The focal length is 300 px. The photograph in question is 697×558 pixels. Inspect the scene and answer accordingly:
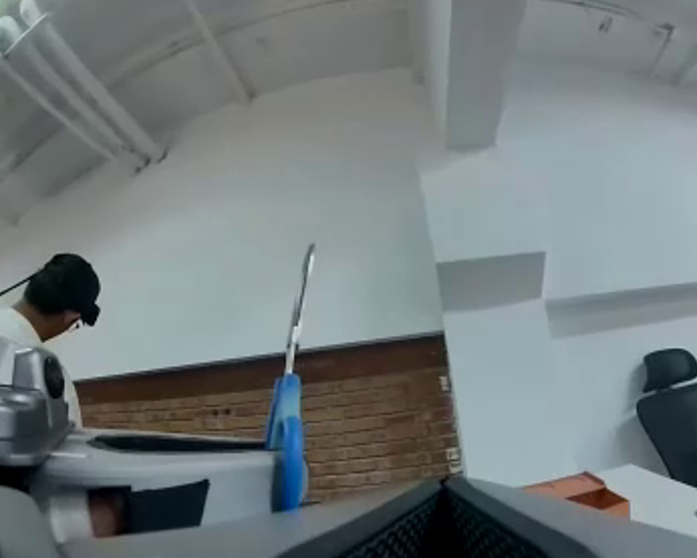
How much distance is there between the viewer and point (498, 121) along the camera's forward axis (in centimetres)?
103.4

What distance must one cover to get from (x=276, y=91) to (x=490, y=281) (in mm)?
1824

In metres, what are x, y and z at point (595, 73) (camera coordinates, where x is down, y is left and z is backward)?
(-1.462, -1.460, -1.427)

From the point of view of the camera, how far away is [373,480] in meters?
1.13

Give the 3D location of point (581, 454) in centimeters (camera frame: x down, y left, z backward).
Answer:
(73.5, -94.5, -88.8)

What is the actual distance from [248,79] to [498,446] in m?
2.44

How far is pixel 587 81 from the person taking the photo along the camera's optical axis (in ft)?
4.63

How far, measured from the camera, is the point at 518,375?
942 millimetres

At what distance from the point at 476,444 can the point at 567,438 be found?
1.150ft

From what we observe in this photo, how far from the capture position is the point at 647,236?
98.7 centimetres

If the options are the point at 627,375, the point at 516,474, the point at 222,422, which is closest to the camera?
the point at 516,474

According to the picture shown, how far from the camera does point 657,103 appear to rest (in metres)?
1.24

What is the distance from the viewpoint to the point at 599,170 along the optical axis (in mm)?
1174

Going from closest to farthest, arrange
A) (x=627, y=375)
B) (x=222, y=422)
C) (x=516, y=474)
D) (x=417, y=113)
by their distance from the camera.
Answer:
(x=516, y=474) → (x=627, y=375) → (x=222, y=422) → (x=417, y=113)

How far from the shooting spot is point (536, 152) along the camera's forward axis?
4.236ft

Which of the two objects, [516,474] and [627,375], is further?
[627,375]

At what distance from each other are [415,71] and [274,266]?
1384 mm

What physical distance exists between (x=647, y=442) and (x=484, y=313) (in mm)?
1019

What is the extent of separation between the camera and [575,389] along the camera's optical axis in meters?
0.99

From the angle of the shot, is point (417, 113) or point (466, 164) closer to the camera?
point (466, 164)

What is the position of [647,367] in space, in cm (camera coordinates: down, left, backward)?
(34.7, -126.0, -85.2)

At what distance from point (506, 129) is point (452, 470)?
1668 millimetres

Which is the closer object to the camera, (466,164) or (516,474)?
(516,474)
